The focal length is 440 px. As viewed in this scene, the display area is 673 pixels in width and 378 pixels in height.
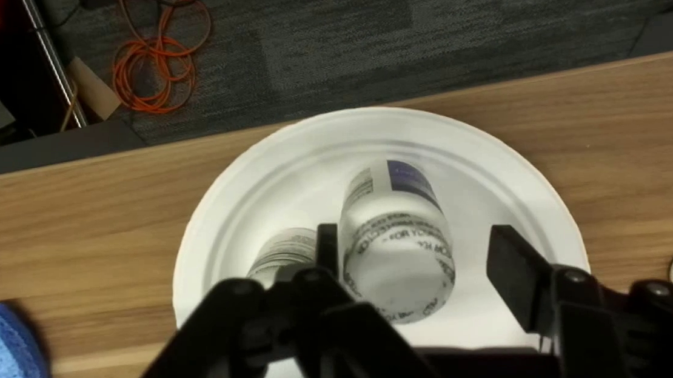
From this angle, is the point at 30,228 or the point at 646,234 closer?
the point at 646,234

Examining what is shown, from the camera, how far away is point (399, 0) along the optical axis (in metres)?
1.202

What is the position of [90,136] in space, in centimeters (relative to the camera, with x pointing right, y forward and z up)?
(-63.6, 114.5, 13.5)

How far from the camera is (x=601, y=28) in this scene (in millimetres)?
1186

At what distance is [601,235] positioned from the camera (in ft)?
0.776

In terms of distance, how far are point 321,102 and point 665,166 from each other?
1113mm

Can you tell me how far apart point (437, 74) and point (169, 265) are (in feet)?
3.681

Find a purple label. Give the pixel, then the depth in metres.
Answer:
[411, 180], 0.195 metres

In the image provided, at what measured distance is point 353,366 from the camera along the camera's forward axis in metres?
0.085

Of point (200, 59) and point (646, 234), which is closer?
point (646, 234)

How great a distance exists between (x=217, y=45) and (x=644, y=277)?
1232mm

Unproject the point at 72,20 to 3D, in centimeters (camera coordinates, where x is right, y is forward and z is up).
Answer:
(-75.6, 127.2, 48.3)

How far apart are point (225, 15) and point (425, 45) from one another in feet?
1.848

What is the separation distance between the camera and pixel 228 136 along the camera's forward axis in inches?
9.25

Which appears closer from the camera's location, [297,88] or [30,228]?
[30,228]

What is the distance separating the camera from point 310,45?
125.0cm

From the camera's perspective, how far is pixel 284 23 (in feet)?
4.060

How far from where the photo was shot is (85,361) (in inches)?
11.01
